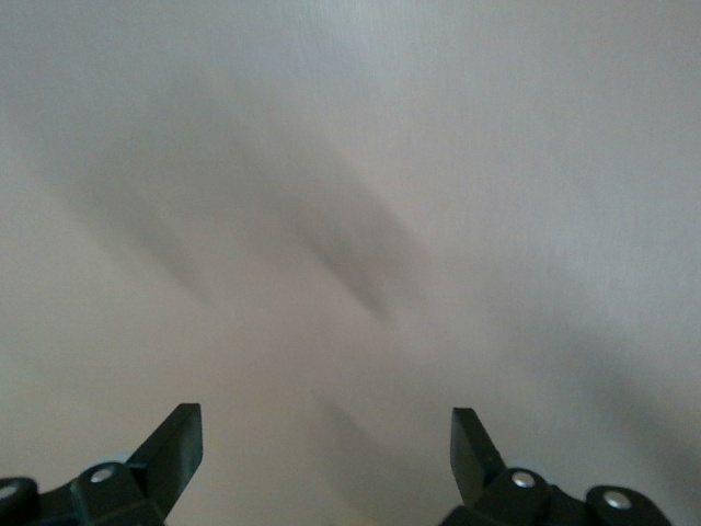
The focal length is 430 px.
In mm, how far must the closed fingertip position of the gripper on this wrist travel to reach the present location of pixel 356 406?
79

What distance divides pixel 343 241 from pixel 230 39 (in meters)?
0.110

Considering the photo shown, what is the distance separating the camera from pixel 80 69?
21.6 cm

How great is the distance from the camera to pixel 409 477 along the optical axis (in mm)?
247

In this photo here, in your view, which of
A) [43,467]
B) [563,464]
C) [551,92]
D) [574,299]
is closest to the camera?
[551,92]

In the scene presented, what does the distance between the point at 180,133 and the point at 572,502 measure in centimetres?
22.1

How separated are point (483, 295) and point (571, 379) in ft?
0.209

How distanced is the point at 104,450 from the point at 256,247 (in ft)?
0.604

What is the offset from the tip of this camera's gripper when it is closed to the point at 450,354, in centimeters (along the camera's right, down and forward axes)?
(6.1, -1.7, 5.9)

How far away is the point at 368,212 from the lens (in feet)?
0.691

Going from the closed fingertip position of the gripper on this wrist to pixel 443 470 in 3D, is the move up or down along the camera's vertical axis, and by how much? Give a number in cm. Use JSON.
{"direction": "down", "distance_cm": 5.4}

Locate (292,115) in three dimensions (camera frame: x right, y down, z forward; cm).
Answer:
(-2.9, -7.3, 20.5)

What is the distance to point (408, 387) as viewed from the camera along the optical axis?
0.762 ft

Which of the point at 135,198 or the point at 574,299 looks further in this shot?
the point at 135,198

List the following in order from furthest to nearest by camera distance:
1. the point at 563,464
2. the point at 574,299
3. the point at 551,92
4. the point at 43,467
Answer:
the point at 43,467 → the point at 563,464 → the point at 574,299 → the point at 551,92

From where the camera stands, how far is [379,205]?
0.209 meters

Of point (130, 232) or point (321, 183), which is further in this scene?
point (130, 232)

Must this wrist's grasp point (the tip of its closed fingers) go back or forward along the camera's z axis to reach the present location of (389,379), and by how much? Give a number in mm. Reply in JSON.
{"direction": "forward", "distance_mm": 68}

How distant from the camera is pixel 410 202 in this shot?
206 millimetres

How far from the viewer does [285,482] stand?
263 mm

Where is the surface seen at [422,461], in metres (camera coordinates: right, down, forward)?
(0.039, 0.112, 0.243)

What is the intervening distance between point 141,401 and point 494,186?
242 millimetres

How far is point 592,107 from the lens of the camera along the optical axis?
183 millimetres

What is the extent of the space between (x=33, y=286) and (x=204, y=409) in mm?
128

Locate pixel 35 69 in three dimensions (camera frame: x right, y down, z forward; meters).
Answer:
(-0.166, -0.103, 0.220)

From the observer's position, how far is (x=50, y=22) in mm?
212
